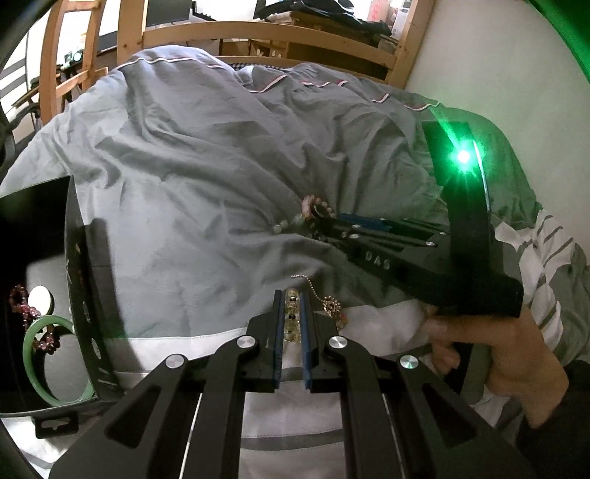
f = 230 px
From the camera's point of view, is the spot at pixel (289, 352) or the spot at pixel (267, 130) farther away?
the spot at pixel (267, 130)
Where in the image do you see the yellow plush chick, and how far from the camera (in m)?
not found
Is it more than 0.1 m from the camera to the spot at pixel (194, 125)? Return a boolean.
true
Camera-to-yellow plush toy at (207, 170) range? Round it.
no yellow plush toy visible
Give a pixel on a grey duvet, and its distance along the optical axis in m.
(207, 192), 0.20 m
